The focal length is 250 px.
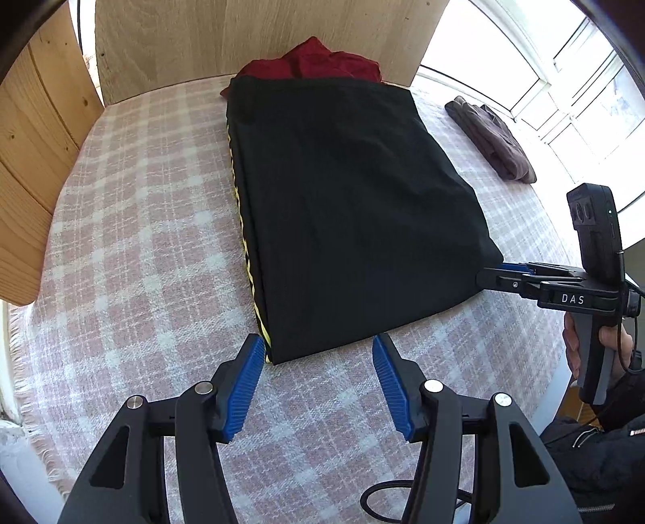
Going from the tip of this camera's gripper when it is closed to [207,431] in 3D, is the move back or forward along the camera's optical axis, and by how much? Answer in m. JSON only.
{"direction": "back", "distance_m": 0.077}

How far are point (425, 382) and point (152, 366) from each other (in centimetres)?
14.7

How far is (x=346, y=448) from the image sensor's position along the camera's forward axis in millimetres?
134

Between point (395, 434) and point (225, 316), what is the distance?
14.4cm

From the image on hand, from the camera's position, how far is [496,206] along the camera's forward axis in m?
0.295

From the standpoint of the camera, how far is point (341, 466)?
12.8 centimetres

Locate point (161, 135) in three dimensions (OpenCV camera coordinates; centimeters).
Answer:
(-15.3, -13.4, 17.7)

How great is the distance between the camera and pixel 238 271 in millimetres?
158

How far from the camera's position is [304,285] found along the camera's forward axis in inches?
5.89

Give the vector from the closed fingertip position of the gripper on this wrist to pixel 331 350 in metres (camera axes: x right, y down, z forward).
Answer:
(0.008, 0.015, 0.026)

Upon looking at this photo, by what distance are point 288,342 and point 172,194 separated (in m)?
0.142

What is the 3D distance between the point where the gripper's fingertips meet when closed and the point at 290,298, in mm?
30

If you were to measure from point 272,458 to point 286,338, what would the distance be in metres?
0.079

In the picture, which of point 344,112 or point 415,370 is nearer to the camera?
point 415,370

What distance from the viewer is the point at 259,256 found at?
14.5 centimetres

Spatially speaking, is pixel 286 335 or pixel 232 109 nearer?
pixel 286 335

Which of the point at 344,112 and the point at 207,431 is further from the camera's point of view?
the point at 344,112

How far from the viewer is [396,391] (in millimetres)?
77

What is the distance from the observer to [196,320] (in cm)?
13.9

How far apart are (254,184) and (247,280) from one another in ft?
0.208

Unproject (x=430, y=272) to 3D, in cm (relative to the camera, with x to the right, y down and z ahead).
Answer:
(8.9, -0.1, 18.5)

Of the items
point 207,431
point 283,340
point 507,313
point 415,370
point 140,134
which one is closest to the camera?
point 207,431

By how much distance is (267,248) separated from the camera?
0.146 metres

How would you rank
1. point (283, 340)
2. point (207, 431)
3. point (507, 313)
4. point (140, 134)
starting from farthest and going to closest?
point (507, 313) → point (140, 134) → point (283, 340) → point (207, 431)

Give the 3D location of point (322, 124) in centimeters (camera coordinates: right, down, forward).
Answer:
(0.3, -12.4, 18.2)

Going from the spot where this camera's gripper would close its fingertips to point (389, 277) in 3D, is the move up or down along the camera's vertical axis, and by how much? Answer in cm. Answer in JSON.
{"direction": "up", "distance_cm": 3.2}

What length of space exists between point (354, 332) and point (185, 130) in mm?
236
